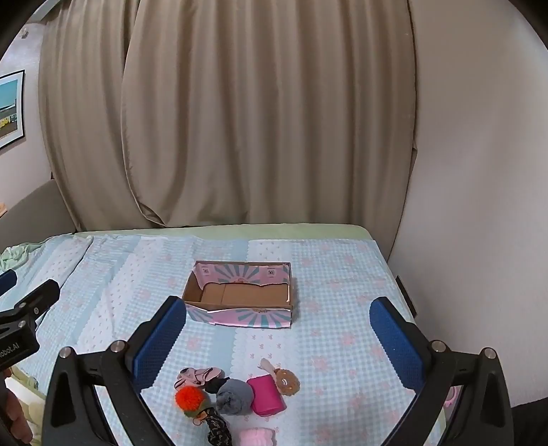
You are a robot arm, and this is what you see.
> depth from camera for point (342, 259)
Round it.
76 cm, roughly.
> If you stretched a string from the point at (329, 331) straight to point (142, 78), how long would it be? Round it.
That's roughly 115 cm.
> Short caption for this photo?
Rolled clothes and an open box on a bed
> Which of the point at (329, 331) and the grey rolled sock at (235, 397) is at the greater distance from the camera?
The point at (329, 331) is farther.
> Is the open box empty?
Yes, it looks empty
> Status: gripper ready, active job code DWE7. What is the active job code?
DWE7
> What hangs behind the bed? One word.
Curtains
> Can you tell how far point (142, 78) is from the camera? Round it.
Somewhere near 63 cm.
